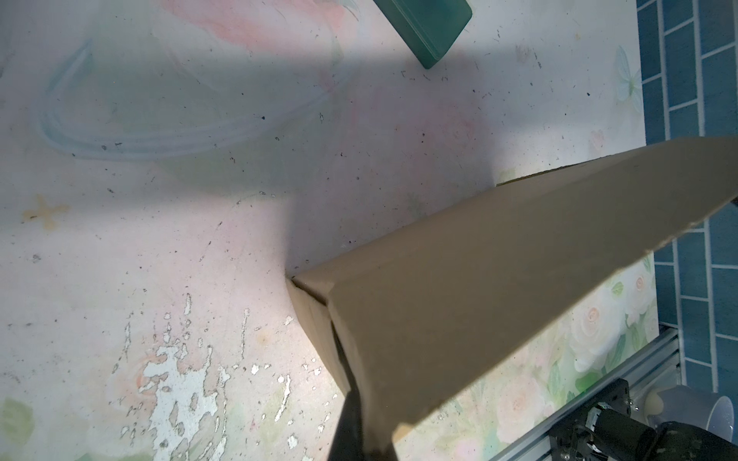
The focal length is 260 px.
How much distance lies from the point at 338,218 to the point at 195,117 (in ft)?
0.471

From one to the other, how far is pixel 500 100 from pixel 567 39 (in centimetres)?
17.4

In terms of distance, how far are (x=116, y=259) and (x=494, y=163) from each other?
0.405 m

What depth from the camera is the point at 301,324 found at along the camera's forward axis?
0.246m

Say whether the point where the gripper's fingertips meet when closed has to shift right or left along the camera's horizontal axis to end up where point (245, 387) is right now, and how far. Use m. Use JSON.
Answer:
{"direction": "left", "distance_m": 0.101}

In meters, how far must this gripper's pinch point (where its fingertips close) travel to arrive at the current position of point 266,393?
0.184

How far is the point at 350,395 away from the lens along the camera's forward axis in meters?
0.090

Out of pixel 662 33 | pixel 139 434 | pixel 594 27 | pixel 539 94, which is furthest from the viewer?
pixel 662 33

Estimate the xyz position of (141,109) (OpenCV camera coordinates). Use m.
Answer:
(-0.168, -0.103, 0.200)

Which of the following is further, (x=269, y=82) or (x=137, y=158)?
(x=269, y=82)

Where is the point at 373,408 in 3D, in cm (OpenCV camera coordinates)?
(0.4, 4.4, 7.7)

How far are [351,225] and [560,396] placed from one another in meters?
0.430

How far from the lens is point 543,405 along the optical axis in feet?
1.288

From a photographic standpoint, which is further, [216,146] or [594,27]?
[594,27]

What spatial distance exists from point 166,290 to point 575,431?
57.6 cm

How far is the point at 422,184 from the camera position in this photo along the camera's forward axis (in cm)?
29.7

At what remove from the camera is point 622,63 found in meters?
0.445

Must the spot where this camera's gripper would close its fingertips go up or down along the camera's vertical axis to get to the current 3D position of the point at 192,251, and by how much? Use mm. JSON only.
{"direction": "up", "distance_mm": 51}

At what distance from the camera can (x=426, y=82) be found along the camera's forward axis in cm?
29.6

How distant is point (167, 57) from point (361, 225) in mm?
205

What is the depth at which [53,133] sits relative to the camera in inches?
7.17

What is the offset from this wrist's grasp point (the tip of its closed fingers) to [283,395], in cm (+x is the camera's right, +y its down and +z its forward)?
(-7.1, 7.6, 15.2)

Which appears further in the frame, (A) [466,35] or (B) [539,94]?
(B) [539,94]

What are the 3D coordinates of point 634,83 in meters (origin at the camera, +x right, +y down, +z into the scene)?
(0.490, -0.280, 0.462)

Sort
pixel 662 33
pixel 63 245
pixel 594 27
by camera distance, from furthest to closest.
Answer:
pixel 662 33 > pixel 594 27 > pixel 63 245

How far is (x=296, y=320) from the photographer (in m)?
0.248

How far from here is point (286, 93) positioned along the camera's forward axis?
0.239 m
